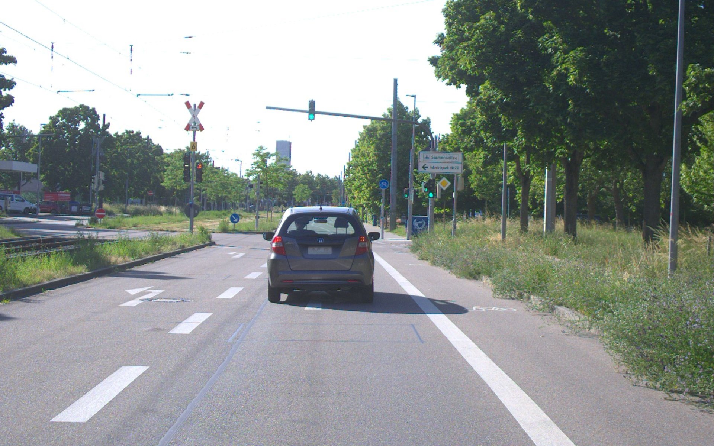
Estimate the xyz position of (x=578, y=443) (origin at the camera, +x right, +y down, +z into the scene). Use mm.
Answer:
(1462, 1463, 8339)

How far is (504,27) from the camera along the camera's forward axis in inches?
1358

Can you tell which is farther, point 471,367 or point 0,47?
point 0,47

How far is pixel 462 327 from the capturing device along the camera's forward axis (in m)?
16.1

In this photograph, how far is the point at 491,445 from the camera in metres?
8.23

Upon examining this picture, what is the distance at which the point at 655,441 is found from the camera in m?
8.33

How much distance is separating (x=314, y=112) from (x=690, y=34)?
81.6 ft

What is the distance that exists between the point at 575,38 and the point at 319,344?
2022cm

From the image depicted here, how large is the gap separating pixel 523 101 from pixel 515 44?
1857mm

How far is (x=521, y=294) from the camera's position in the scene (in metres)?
21.2

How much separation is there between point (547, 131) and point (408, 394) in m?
26.8

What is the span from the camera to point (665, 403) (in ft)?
32.9

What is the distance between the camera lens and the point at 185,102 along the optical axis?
51.7 metres

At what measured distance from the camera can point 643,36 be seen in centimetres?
3229

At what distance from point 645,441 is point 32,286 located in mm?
14281

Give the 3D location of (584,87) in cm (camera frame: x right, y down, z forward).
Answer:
(573, -323, 3176)

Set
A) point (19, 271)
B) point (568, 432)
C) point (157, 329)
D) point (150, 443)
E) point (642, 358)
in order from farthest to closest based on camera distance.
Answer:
point (19, 271), point (157, 329), point (642, 358), point (568, 432), point (150, 443)

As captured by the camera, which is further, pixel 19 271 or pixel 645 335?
pixel 19 271

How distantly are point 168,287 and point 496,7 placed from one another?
55.1 feet

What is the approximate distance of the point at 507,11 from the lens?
35872 millimetres

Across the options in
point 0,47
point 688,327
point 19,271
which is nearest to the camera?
point 688,327

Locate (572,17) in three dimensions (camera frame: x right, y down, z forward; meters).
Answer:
(5.63, -5.16, 32.95)

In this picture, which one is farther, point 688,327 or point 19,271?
point 19,271
